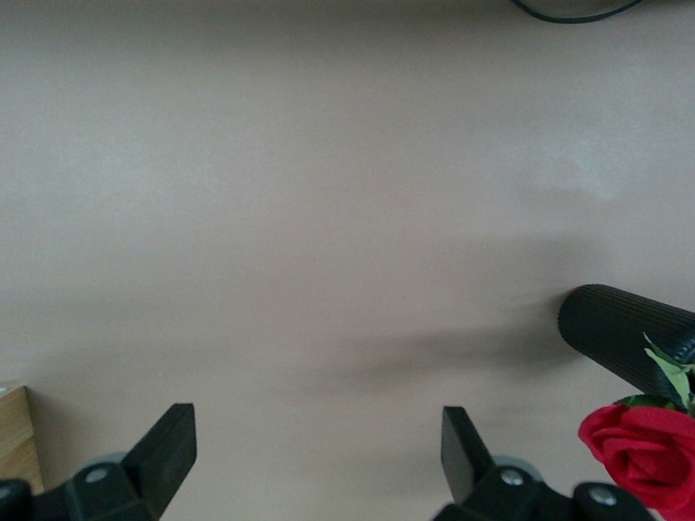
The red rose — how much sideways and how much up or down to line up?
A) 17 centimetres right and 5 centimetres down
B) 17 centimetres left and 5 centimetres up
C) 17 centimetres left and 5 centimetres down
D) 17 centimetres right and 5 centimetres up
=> A) 17 centimetres right and 5 centimetres down
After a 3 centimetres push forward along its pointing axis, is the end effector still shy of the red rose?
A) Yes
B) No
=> A) Yes
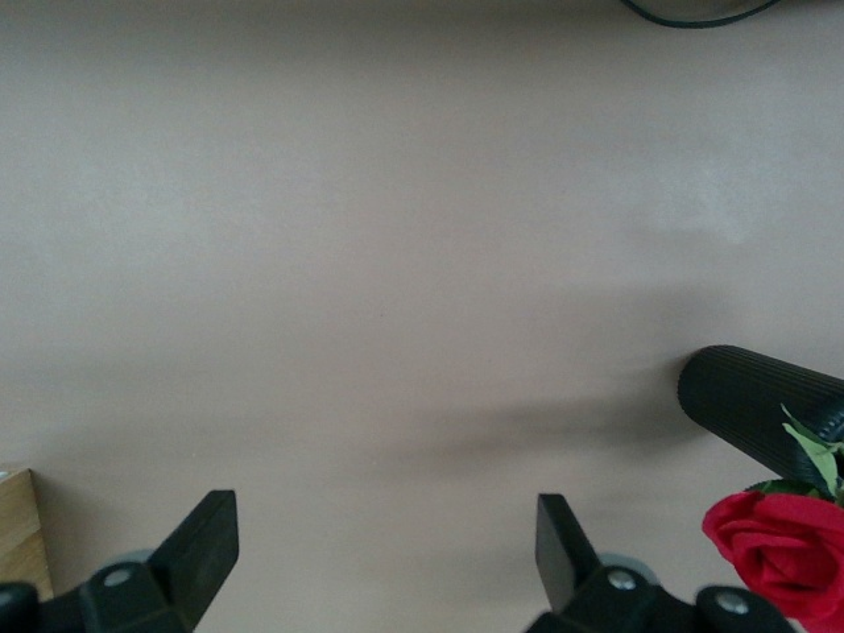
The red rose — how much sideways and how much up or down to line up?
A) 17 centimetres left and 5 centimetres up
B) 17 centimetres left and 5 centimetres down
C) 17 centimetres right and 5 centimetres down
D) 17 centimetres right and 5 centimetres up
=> C) 17 centimetres right and 5 centimetres down
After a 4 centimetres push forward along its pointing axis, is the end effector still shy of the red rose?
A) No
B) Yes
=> B) Yes
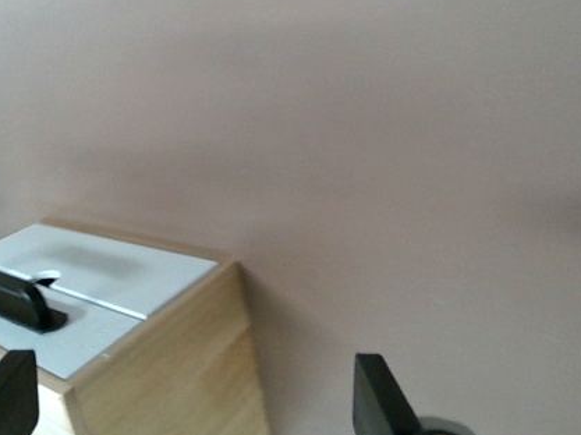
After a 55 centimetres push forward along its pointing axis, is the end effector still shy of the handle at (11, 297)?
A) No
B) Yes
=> A) No
